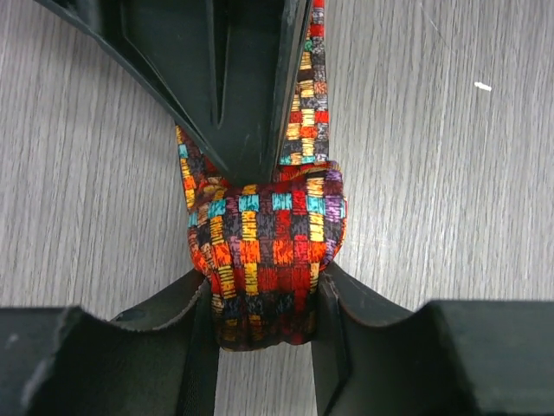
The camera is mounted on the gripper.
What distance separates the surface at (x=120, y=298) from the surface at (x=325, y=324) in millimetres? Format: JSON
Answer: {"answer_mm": 109}
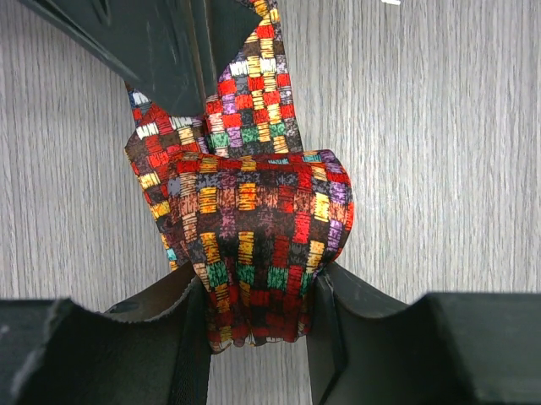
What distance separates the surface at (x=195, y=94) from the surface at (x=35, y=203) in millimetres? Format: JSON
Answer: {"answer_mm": 115}
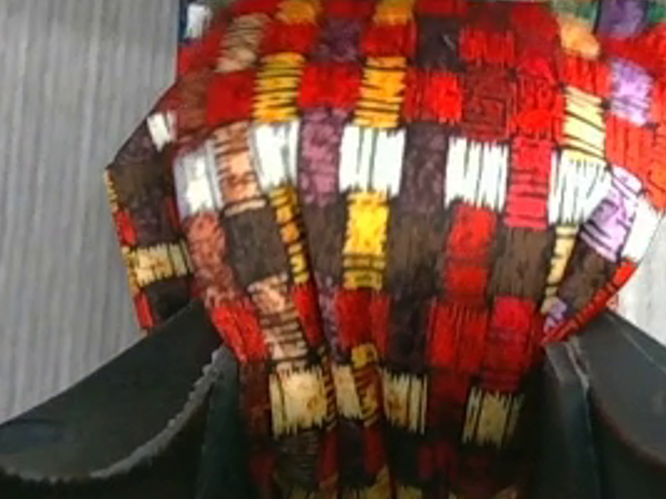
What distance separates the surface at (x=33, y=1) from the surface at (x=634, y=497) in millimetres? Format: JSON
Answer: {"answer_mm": 136}
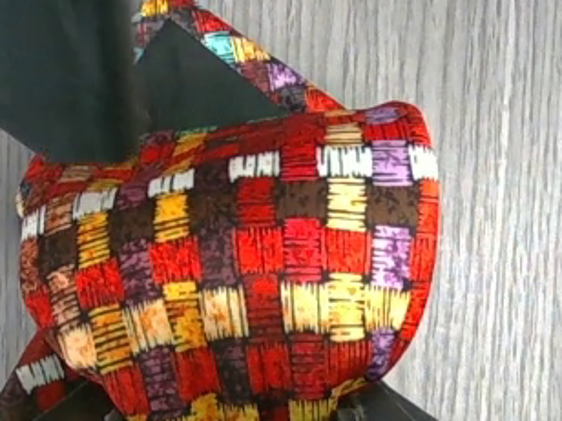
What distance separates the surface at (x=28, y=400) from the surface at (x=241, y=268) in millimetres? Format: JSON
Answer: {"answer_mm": 45}
